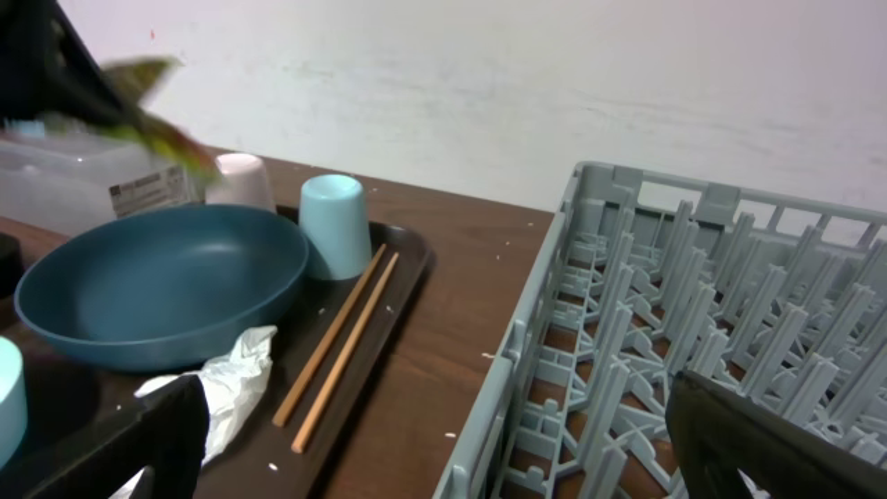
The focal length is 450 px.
Operator: Is the white cup at column 244, row 186 to the left or right of the black tray at column 81, row 392 in the image?
Robot: right
Operator: When the white cup at column 244, row 186 is moved to the black tray at column 81, row 392, is the motion up or down in the image?
Robot: down
Operator: What horizontal direction, left or right, takes the black tray at column 81, row 392 to the light blue cup at column 334, row 222 in this picture?
Robot: right
Operator: In this photo, which way must the light blue cup at column 334, row 222 travel vertically to reach the black tray at column 81, row 392: up or down?
Robot: down
Operator: Moving the white cup at column 244, row 186 so it sits at the black tray at column 81, row 392: farther from the camera, or closer to the camera?
Robot: closer
